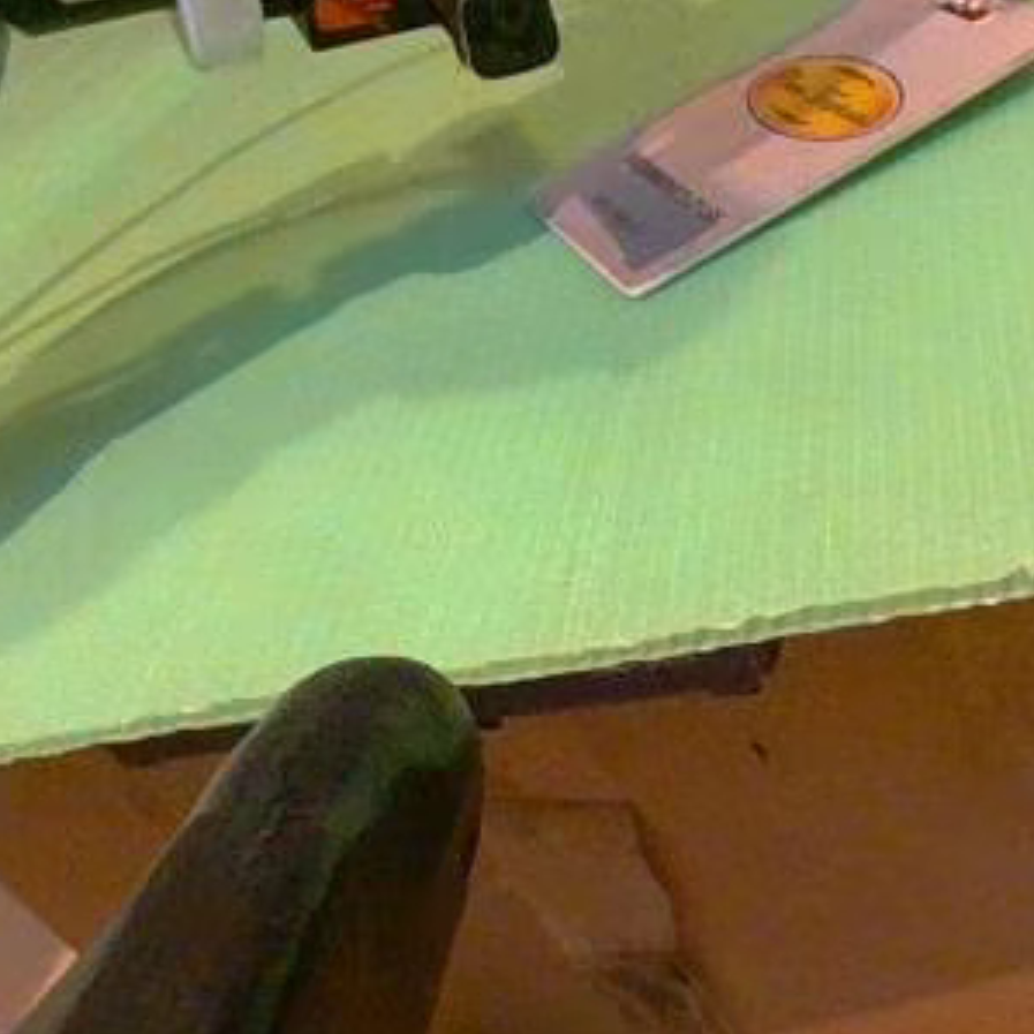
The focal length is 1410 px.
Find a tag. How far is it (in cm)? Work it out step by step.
Position in the image: (800, 126)
Edge pixels: (580, 250), (969, 17)
Size in pixels = √((969 − 580)² + (250 − 17)²) = 453 px
True size ≈ 8.0 cm
Distance from the camera = focal length × true size / size in pixels = 1410 × 8.0 / 453 = 24.9 cm
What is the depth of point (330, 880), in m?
0.07
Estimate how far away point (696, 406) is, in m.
0.19
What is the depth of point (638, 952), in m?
0.35
